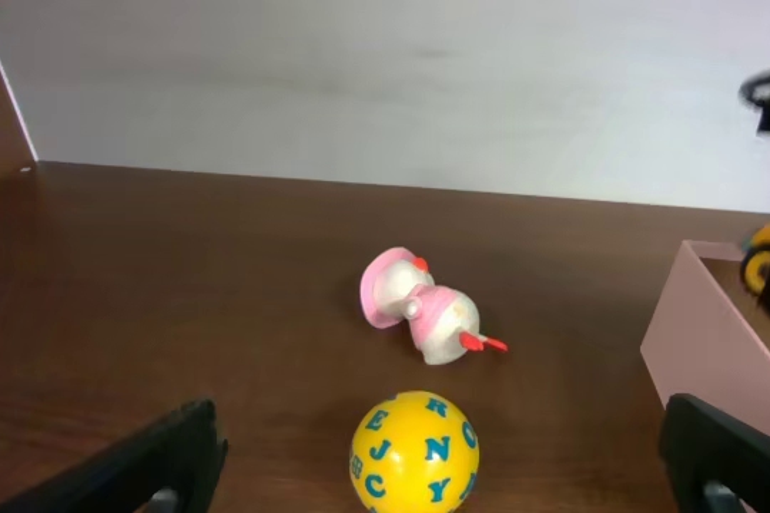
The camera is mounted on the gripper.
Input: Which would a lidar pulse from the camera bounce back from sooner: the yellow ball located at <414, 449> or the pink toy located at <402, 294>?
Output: the yellow ball
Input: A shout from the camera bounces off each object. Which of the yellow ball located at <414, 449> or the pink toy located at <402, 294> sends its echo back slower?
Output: the pink toy
